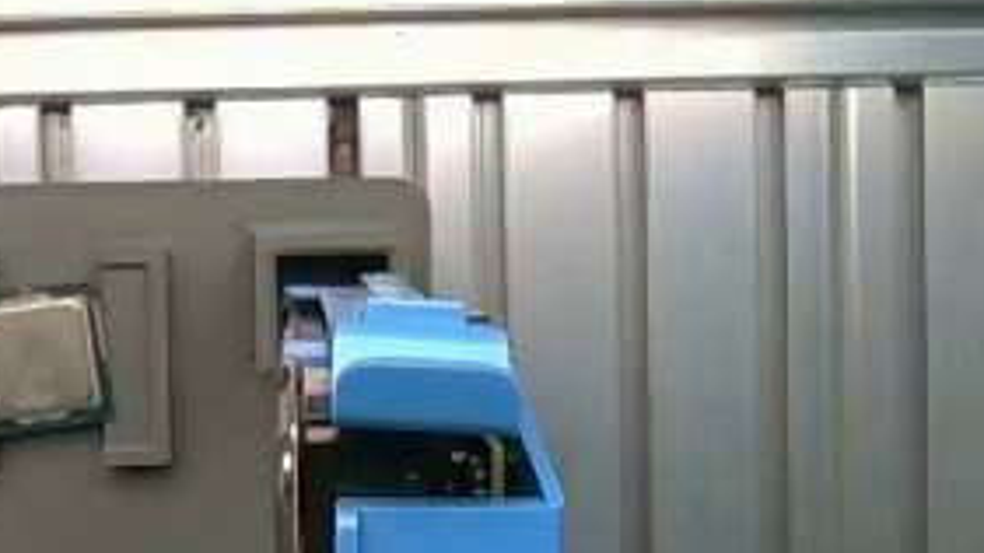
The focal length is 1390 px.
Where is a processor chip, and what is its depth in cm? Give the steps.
Pixel: (36, 341)
Opposite edges: (27, 292), (46, 427)
Span in pixels = sqrt((46 - 27)^2 + (427 - 292)^2) = 136 px
Real span ≈ 3.6 cm
Depth = focal length * real span / span in pixels = 1390 * 3.6 / 136 = 36.8 cm
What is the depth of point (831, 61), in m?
0.388
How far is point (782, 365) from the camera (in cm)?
39.2
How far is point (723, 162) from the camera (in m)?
0.389
